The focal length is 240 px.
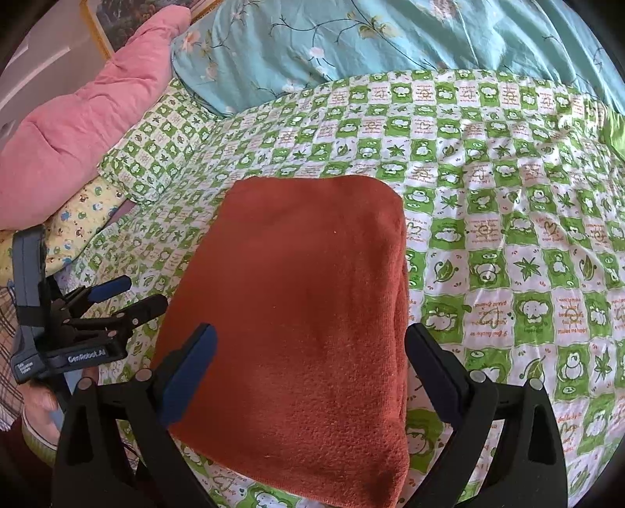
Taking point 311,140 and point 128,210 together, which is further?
point 128,210

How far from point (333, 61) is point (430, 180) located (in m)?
0.32

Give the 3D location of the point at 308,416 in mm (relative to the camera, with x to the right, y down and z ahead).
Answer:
(-1, 95, 123)

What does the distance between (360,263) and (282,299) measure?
6.3 cm

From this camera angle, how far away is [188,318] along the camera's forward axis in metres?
0.20

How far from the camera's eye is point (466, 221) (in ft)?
0.68

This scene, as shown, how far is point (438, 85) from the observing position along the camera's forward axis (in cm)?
28.1

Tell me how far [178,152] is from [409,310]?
0.65m

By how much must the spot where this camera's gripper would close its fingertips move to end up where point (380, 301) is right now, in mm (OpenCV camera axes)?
(44, -9, 19)

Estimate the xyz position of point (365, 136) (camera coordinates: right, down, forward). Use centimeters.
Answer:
(8.2, -18.4, 32.3)

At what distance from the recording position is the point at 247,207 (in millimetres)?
265

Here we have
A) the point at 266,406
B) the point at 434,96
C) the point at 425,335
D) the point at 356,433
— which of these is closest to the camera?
the point at 425,335

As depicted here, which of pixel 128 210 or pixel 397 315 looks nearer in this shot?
pixel 397 315

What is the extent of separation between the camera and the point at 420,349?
0.282 ft

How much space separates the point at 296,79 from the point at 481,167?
16.17 inches

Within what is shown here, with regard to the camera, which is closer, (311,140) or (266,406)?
(266,406)

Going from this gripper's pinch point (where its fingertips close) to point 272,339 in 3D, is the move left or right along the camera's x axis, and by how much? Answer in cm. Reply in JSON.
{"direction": "left", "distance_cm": 2.7}

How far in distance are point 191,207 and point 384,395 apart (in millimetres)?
428

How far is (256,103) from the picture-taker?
1.637ft

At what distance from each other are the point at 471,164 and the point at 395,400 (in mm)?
286

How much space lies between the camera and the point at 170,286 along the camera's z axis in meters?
0.29

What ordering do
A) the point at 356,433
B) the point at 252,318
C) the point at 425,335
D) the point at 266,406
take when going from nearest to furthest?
the point at 425,335
the point at 356,433
the point at 266,406
the point at 252,318

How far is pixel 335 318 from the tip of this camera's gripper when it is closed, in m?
0.03

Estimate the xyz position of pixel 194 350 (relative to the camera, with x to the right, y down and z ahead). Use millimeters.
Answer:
(-46, 36, 82)

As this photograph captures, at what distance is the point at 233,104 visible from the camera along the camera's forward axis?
0.52 metres

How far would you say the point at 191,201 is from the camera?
0.42m

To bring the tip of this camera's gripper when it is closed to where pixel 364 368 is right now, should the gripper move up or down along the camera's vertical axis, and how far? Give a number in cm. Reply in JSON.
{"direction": "down", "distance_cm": 2.9}
